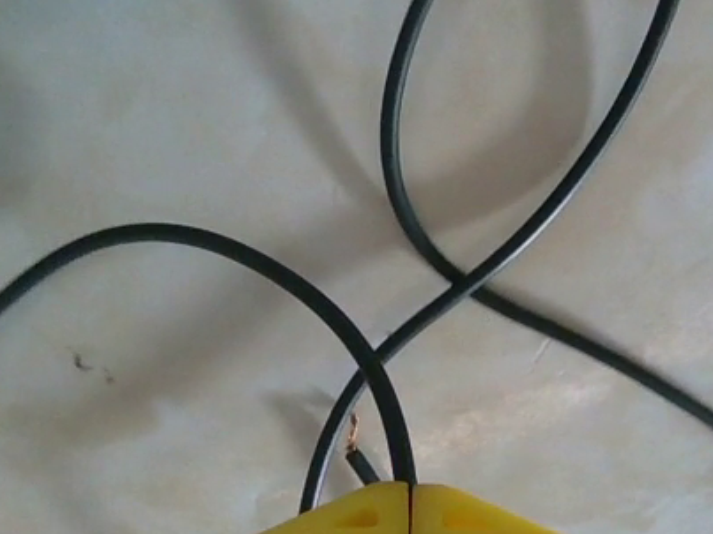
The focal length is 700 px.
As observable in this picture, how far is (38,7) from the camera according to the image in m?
0.122

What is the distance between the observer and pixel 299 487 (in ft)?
0.458

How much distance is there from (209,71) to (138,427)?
0.069 meters

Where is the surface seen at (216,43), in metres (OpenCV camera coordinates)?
(-0.024, -0.039, 0.122)

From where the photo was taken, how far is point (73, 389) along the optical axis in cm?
13.6

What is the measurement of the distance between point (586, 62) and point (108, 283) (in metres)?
0.096

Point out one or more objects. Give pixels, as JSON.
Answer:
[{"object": "loose black cables", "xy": [388, 138]}]

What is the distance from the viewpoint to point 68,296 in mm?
133

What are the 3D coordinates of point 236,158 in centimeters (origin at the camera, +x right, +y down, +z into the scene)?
(-2.1, -1.9, 12.6)

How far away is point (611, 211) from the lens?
0.127 m

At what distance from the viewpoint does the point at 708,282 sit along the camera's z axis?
12.9cm

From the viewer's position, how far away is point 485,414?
0.136 m

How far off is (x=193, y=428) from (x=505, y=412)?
2.40 inches

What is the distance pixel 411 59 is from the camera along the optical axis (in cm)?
12.2
